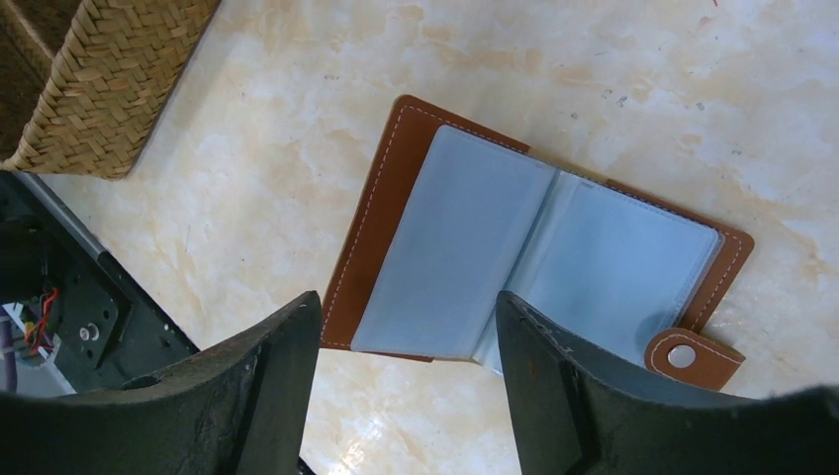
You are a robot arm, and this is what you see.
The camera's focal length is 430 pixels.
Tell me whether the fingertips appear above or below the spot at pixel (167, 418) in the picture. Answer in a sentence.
In the picture, the fingertips are above the spot at pixel (167, 418).

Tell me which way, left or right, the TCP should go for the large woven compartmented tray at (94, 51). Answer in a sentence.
The answer is left.

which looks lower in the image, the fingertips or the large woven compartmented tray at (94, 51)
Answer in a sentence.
The fingertips are lower in the image.

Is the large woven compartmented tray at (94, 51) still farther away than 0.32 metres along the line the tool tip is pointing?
No

